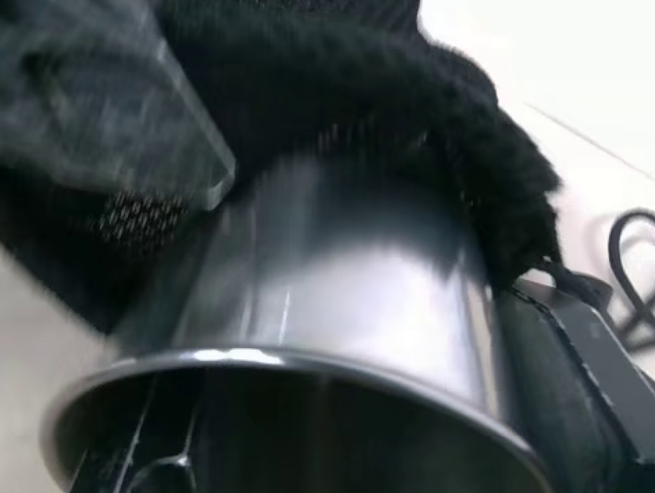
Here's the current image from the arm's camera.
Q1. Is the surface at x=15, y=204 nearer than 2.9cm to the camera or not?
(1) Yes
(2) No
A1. (2) No

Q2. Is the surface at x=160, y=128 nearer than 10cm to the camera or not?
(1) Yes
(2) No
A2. (1) Yes

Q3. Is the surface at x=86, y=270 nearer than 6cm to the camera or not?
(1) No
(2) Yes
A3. (1) No

